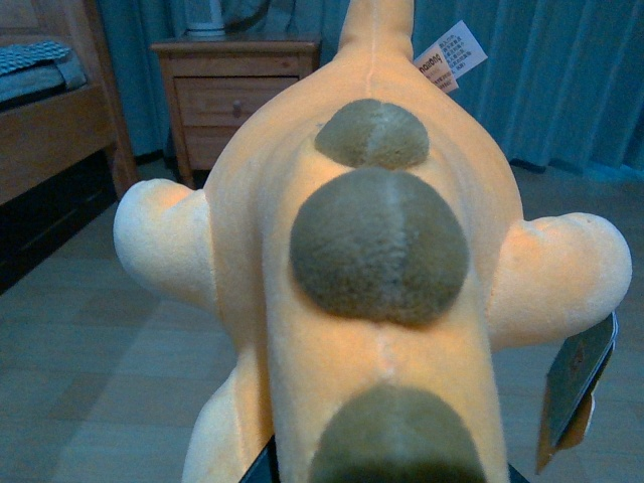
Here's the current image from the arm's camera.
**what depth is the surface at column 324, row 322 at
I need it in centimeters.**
Roughly 5.9 cm.

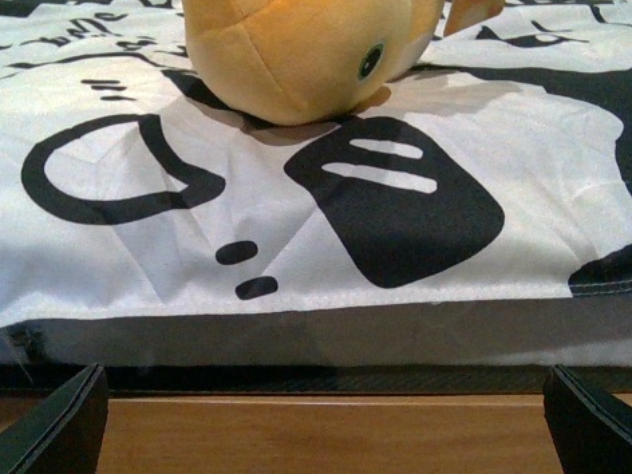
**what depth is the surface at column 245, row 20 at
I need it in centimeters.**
Roughly 20.7 cm.

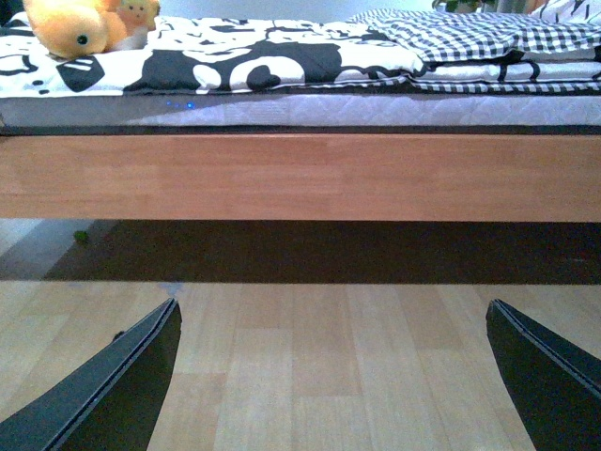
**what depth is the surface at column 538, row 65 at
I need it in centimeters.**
Roughly 66.8 cm.

